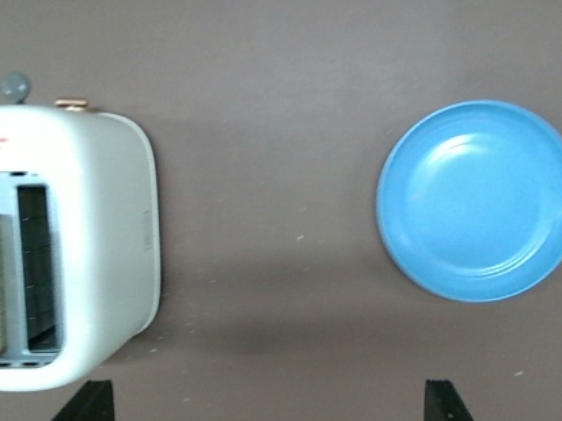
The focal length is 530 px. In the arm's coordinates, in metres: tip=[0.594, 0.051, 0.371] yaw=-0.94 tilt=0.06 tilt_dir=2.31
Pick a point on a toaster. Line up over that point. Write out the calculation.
Toaster: pixel (63, 171)
Where the gripper would land: (316, 216)
Error right in the image ≈ -0.181 m
Error up in the image ≈ 0.059 m
Image right, in the arm's axes = (cos(yaw), sin(yaw)) = (cos(-0.94), sin(-0.94)) = (0.590, -0.808)
Image up, in the arm's axes = (-sin(yaw), cos(yaw)) = (0.808, 0.590)
Move = error right × image right + error up × image up = -0.181 × (0.590, -0.808) + 0.059 × (0.808, 0.590) = (-0.059, 0.181) m
Target = tip + move = (0.594, 0.051) + (-0.059, 0.181) = (0.535, 0.232) m
Length of the move = √((-0.059)² + 0.181²) = 0.190 m
Lined up before moving (within 0.02 m)? 0.190 ≥ 0.02, so no
